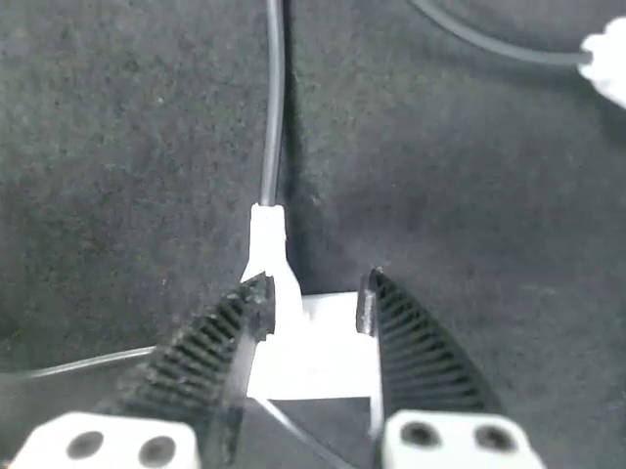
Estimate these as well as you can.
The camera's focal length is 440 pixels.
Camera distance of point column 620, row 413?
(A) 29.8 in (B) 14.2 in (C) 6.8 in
(C)

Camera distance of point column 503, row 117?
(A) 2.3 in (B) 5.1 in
(B)

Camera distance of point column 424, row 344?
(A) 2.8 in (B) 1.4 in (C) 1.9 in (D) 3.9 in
(D)

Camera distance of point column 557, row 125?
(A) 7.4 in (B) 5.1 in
(B)

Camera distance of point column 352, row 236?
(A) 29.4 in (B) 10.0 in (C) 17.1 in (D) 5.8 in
(D)

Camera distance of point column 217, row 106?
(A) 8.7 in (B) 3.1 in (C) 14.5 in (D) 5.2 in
(D)

